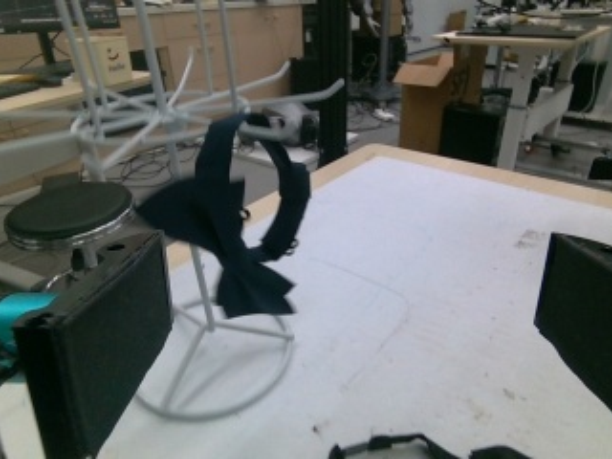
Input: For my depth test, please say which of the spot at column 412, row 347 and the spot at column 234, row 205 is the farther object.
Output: The spot at column 412, row 347.
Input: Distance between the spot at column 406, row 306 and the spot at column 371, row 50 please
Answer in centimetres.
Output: Approx. 361.3 centimetres.
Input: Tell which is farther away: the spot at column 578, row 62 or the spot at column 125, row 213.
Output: The spot at column 578, row 62.
